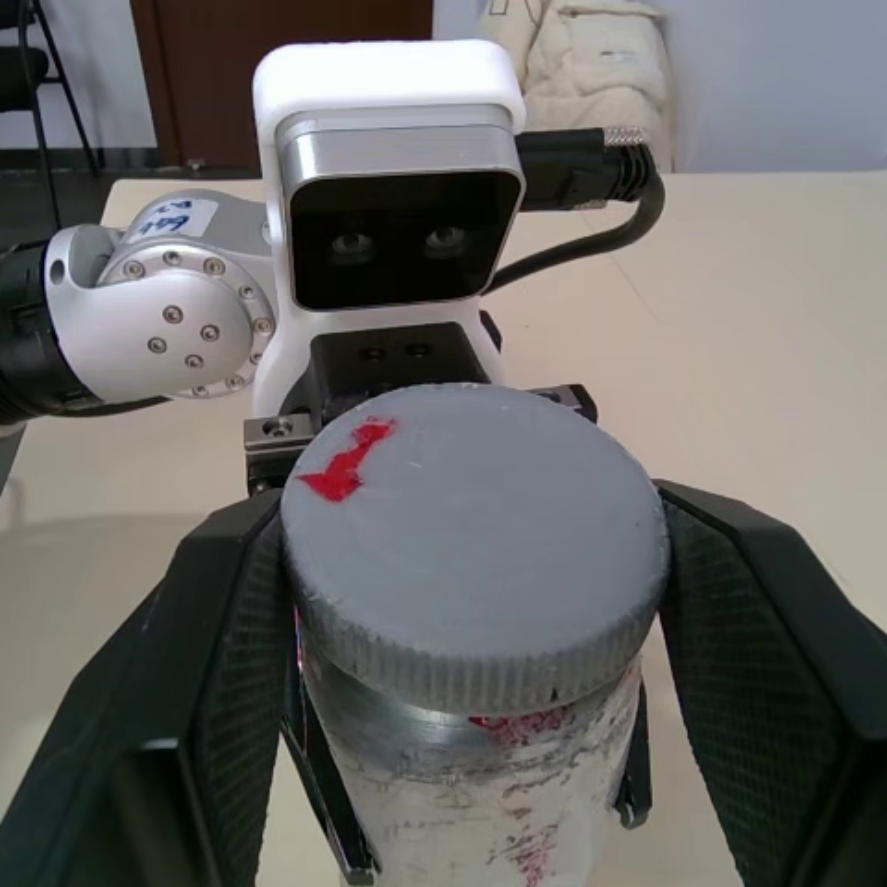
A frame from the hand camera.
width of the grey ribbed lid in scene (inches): 2
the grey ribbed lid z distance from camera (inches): 3
